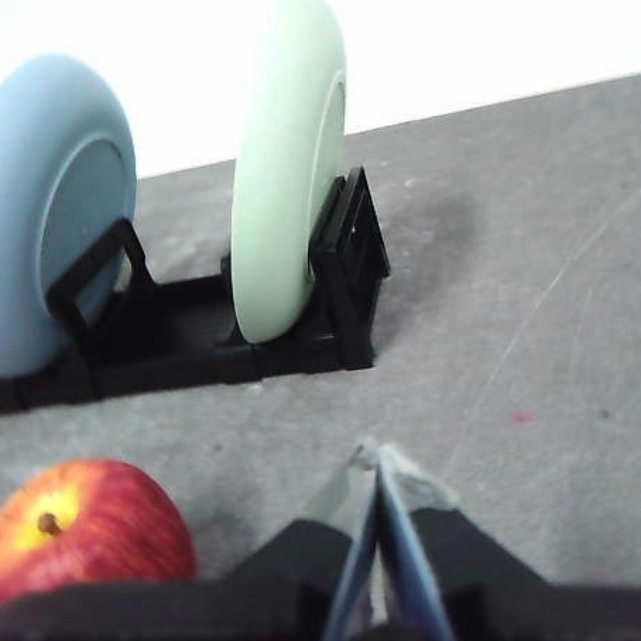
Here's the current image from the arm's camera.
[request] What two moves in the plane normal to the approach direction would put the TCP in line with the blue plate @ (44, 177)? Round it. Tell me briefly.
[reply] You'd go 0.18 meters to the left and 0.03 meters up.
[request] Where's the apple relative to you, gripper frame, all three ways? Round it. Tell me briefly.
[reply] 0.10 meters to the left, 0.07 meters down and 0.07 meters forward.
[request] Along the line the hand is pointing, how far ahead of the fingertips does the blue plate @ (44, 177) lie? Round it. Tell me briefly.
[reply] 0.23 meters ahead.
